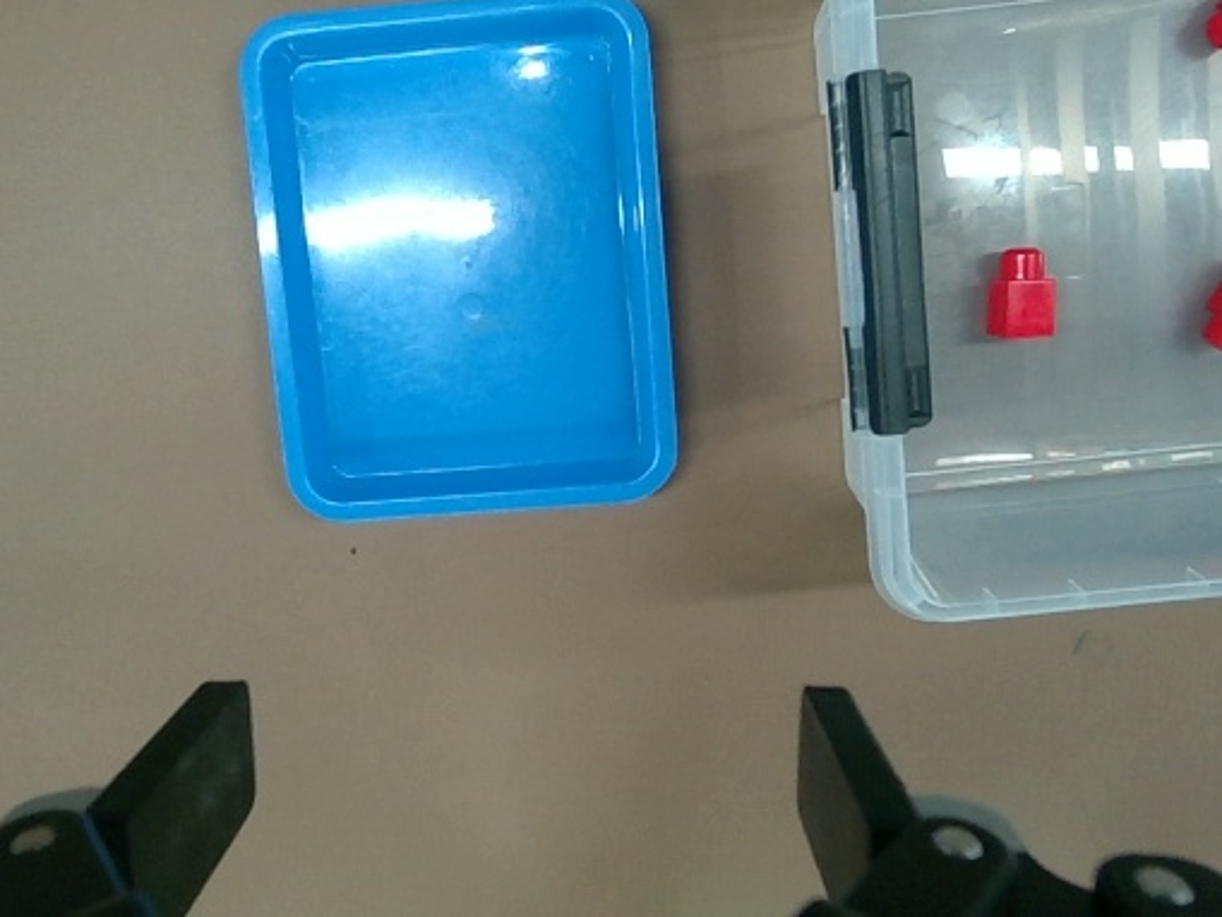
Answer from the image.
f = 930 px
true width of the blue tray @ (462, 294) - 26.5 cm.
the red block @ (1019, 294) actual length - 5.8 cm.
